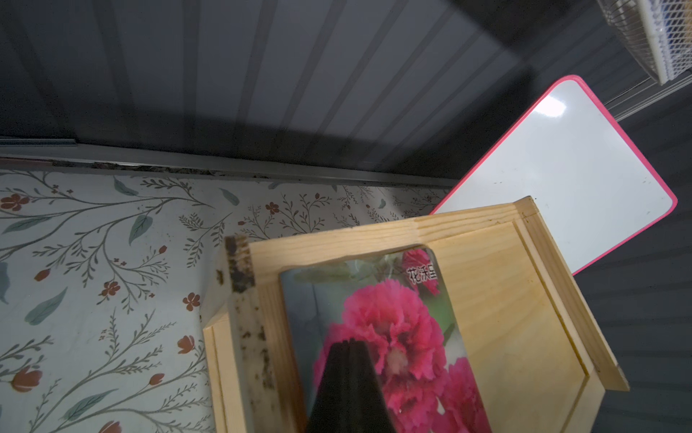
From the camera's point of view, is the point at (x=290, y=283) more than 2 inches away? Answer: Yes
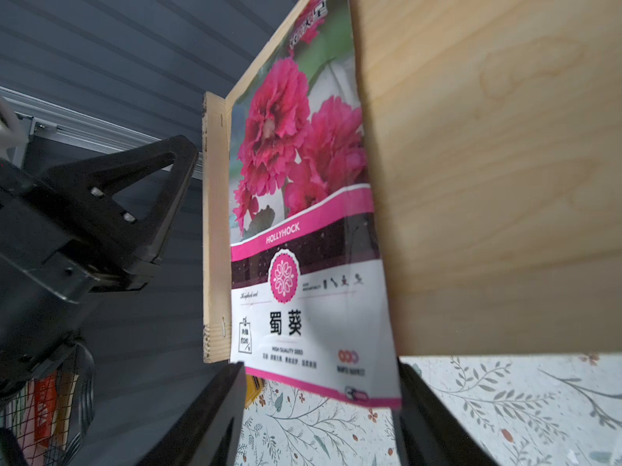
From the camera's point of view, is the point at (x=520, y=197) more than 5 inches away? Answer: No
